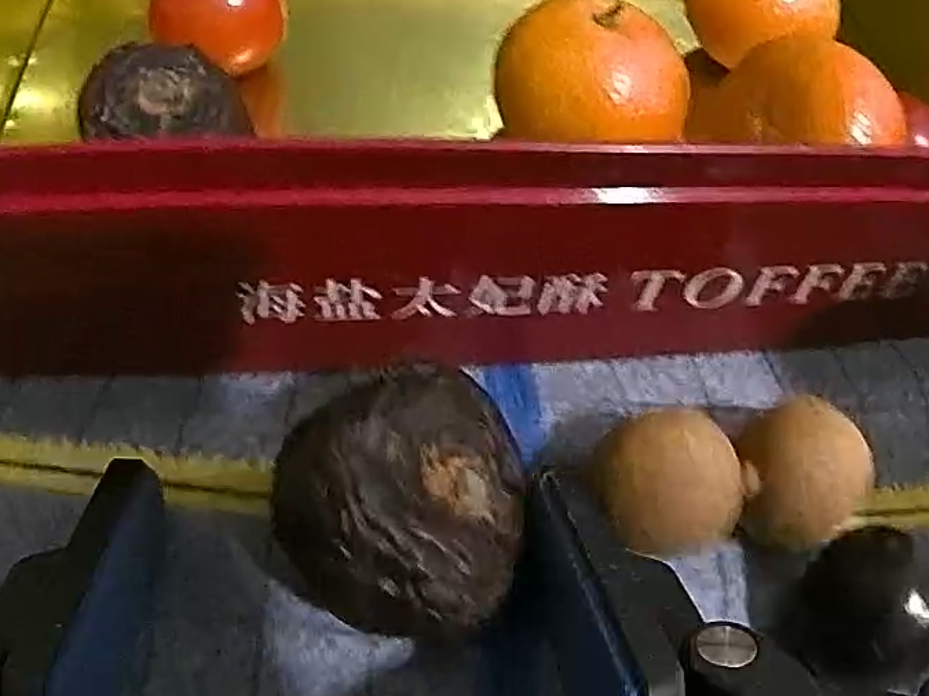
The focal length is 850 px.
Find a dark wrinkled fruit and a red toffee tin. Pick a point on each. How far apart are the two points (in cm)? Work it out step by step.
Dark wrinkled fruit: pixel (398, 520), depth ≈ 9.8 cm
Red toffee tin: pixel (474, 279), depth ≈ 12.4 cm
Offset in the image plane ≈ 3.1 cm
Depth offset = 12.4 − 9.8 = 2.6 cm
Total distance = √(offset in the image plane² + depth offset²) = √(3.1² + 2.6²) = 4.0 cm
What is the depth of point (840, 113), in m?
0.14
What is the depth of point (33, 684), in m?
0.07
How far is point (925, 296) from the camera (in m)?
0.13
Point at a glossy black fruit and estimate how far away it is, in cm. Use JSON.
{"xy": [873, 596], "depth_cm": 9.6}
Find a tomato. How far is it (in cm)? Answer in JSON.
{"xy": [219, 7], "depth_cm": 17.3}
